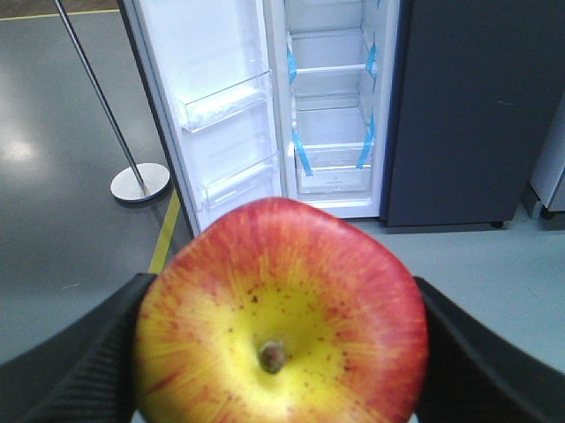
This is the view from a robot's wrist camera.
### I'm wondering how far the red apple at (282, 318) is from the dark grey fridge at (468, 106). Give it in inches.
55.4 in

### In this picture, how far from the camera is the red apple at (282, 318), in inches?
3.8 in

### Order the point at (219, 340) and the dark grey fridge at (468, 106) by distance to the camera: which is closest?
The point at (219, 340)

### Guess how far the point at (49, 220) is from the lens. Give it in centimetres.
196.1 cm

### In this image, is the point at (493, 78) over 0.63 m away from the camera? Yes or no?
Yes

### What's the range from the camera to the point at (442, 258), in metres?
1.600 m

